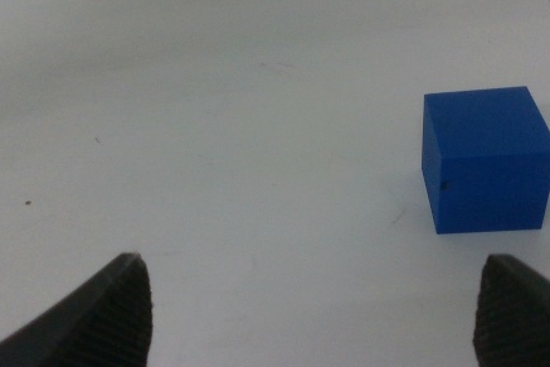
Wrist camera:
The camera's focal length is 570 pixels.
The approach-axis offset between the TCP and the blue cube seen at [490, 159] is 14 cm.
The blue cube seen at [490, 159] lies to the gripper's right.
